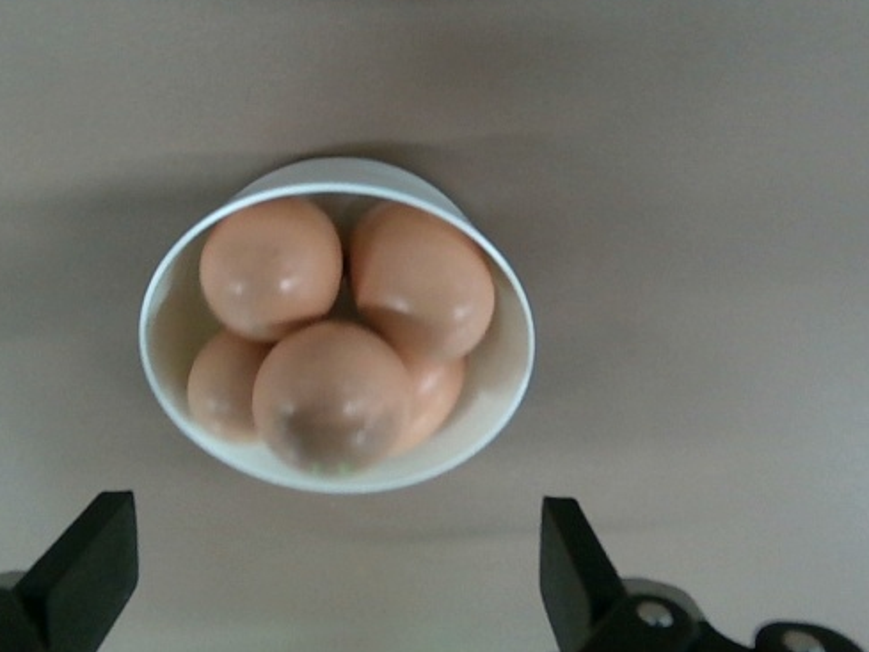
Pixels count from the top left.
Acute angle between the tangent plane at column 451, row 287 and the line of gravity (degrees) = 62 deg
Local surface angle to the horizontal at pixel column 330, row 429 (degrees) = 13 deg
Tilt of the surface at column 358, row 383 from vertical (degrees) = 51 deg
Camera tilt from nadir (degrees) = 38 deg
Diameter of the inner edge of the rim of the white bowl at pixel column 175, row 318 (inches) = 4.5 in
